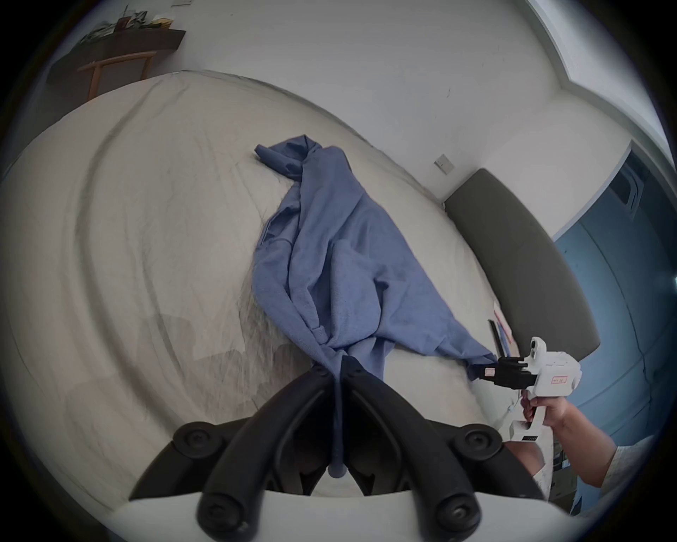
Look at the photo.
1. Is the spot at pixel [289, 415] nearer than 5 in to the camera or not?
Yes.
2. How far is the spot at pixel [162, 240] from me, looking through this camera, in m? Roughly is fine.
Approximately 0.14 m.
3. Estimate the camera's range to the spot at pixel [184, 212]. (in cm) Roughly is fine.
Approximately 17 cm.
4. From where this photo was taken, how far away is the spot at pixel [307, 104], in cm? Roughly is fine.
Approximately 89 cm.
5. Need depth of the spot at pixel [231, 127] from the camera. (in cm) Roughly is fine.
Approximately 32 cm.
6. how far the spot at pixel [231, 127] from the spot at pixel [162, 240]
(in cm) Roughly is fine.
Approximately 34 cm.
